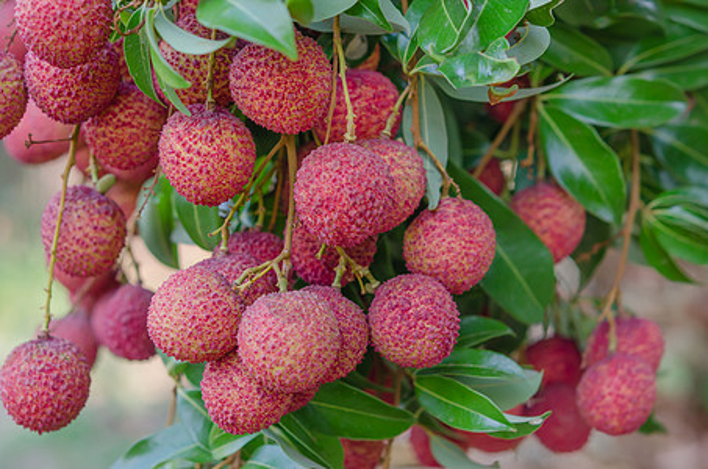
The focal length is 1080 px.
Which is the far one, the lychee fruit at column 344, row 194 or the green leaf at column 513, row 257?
The green leaf
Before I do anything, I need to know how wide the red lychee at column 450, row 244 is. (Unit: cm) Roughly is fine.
Roughly 3 cm
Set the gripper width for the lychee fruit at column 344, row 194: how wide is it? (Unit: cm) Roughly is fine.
Roughly 3 cm
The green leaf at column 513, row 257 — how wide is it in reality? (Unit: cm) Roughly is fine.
Roughly 3 cm
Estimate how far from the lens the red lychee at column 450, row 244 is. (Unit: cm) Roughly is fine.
Roughly 36 cm
